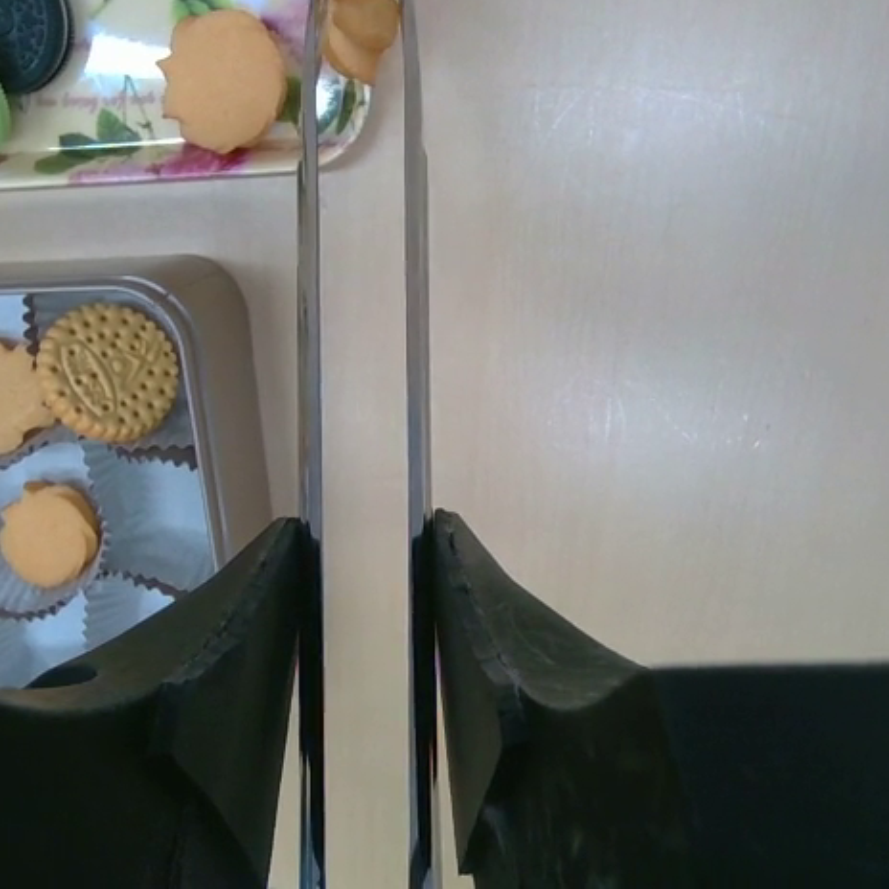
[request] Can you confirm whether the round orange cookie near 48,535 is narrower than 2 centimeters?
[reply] No.
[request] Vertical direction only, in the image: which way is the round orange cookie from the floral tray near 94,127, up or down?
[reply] Down.
